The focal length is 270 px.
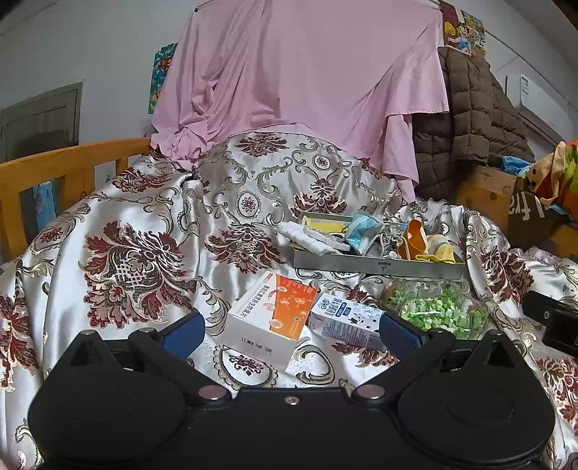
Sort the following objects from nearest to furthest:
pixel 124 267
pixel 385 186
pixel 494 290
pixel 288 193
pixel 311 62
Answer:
pixel 124 267 → pixel 494 290 → pixel 288 193 → pixel 385 186 → pixel 311 62

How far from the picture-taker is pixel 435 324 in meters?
0.301

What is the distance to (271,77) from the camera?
1000mm

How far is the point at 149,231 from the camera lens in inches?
13.60

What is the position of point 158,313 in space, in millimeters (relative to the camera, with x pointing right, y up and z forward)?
(-133, -64, 239)

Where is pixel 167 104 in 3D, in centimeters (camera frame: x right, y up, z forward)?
(-55.9, 65.1, 99.3)

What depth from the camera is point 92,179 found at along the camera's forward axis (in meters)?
0.499

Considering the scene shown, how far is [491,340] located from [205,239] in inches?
19.23

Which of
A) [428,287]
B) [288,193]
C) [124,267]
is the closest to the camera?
[124,267]

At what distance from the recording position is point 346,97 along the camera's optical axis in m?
1.068

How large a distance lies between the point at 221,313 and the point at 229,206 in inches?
14.29

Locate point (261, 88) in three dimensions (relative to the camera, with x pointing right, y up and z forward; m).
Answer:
(-0.137, 0.705, 1.033)

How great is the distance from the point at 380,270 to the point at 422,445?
1.524 ft

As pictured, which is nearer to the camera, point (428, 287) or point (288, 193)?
point (428, 287)

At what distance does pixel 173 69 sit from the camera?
0.943 meters

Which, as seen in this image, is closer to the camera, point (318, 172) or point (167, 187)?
point (167, 187)

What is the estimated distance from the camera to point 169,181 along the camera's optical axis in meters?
0.500

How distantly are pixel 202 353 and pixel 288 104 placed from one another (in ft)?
3.505

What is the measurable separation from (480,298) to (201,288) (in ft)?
1.501

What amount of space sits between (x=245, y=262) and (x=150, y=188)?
247 mm

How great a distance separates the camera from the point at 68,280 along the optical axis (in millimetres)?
202

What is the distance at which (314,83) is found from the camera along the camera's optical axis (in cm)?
103.9

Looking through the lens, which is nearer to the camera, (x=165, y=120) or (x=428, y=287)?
(x=428, y=287)
